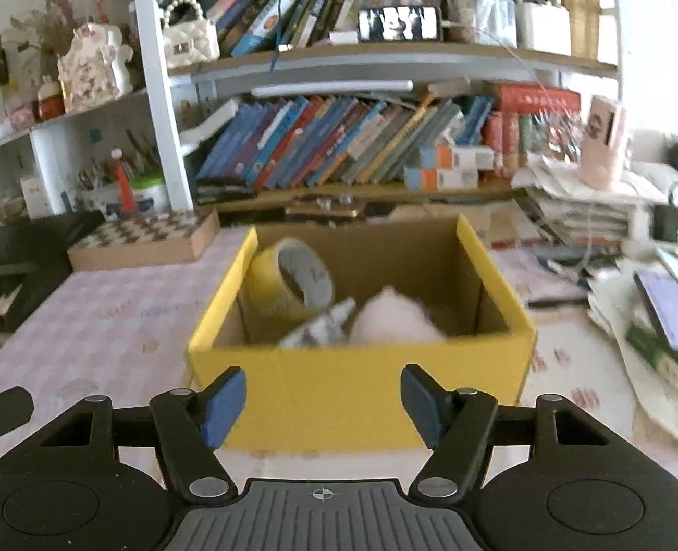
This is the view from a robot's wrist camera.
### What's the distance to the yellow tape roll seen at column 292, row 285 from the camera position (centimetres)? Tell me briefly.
Looks like 40.8 cm.

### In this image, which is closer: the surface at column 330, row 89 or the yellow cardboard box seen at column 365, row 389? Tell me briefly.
Closer: the yellow cardboard box seen at column 365, row 389

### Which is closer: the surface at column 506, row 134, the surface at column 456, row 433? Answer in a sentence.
The surface at column 456, row 433 is nearer the lens.

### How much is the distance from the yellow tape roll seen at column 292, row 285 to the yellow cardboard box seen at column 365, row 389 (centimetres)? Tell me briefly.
About 17.7 cm, straight-line.

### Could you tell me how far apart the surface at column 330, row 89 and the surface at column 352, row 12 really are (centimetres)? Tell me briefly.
About 16.9 cm apart.

